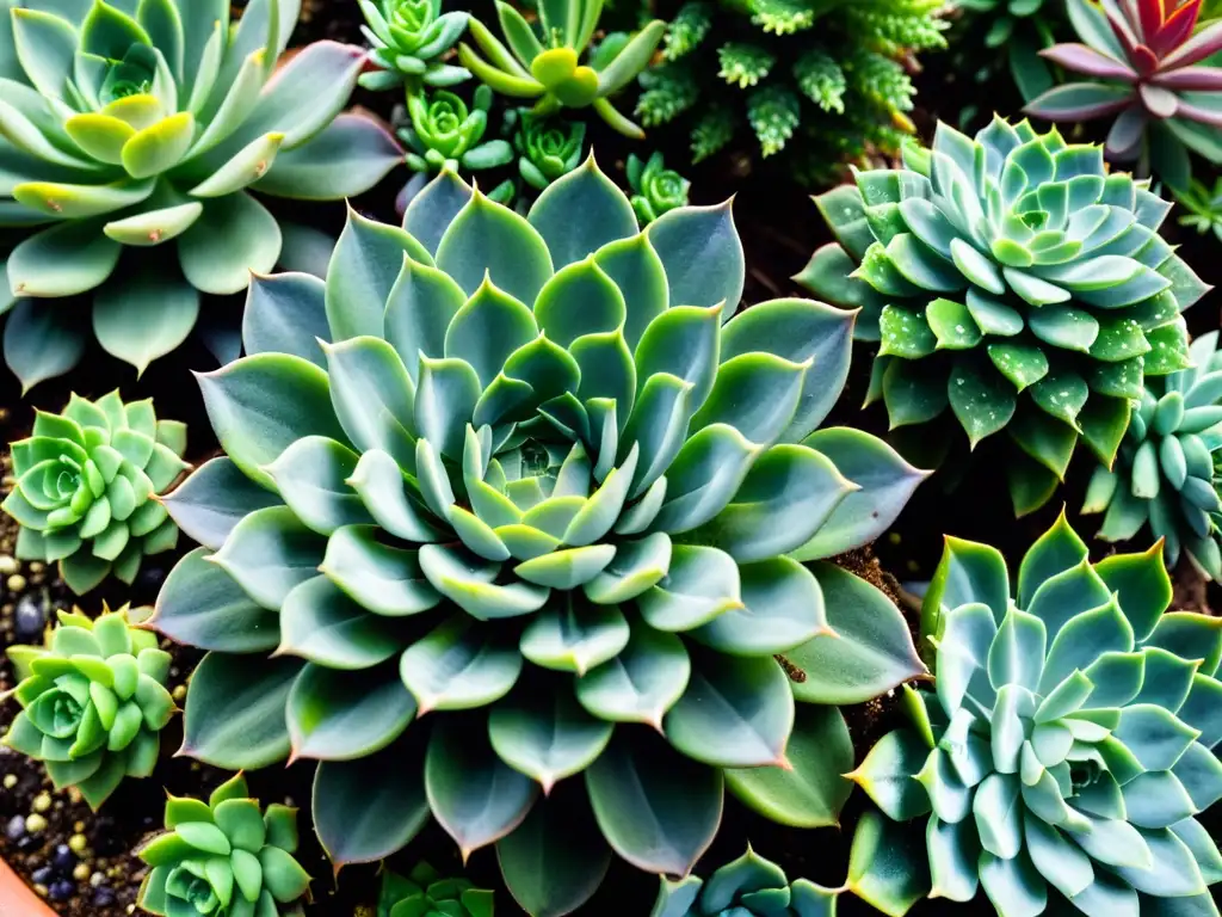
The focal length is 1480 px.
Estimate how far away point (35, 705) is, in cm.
35.4
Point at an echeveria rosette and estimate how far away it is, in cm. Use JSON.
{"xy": [1011, 291], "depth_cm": 39.1}
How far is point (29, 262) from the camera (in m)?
0.390
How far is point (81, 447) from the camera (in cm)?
37.9
